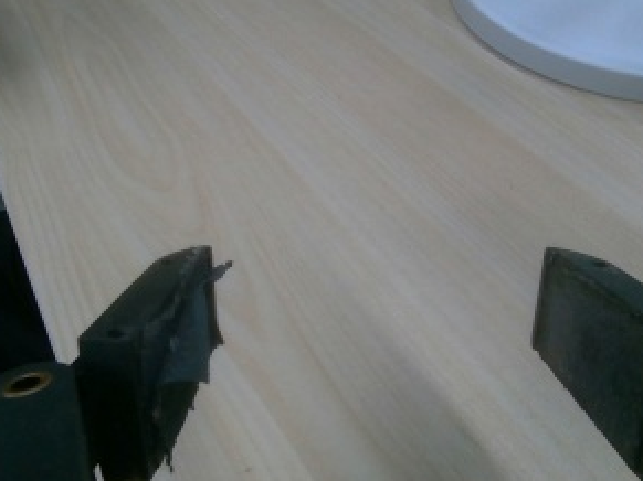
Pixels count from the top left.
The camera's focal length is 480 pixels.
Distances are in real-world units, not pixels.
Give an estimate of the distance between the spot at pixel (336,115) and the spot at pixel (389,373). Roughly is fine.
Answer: 12 centimetres
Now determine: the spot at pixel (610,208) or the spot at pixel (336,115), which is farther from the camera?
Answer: The spot at pixel (336,115)
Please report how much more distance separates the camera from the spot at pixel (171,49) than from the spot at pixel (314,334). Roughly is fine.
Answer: 10 centimetres
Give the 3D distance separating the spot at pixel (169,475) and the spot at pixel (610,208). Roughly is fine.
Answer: 17 centimetres
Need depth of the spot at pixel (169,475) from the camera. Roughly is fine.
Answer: 14 centimetres
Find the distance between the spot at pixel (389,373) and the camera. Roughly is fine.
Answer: 15 centimetres
